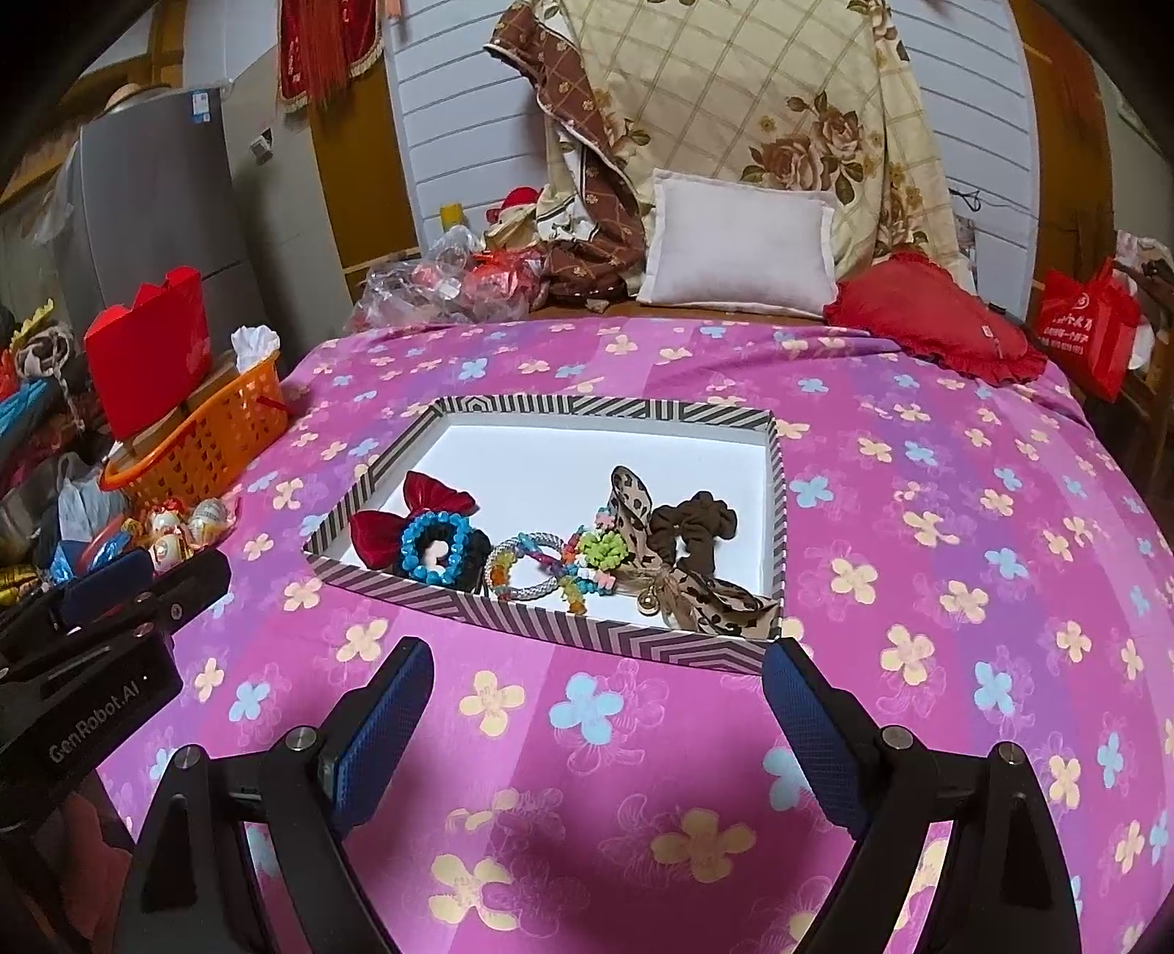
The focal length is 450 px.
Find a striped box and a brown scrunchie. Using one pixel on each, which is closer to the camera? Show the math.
Striped box: at (654, 643), depth ≈ 22.6 cm
Brown scrunchie: at (703, 518), depth ≈ 28.3 cm
Depths: 22.6 < 28.3
Answer: striped box
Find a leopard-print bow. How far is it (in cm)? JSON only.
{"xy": [703, 604], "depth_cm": 24.5}
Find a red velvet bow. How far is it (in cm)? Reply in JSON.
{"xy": [376, 531], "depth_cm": 29.9}
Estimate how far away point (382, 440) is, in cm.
47.6
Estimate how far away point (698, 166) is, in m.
0.781
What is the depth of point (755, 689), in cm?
22.1
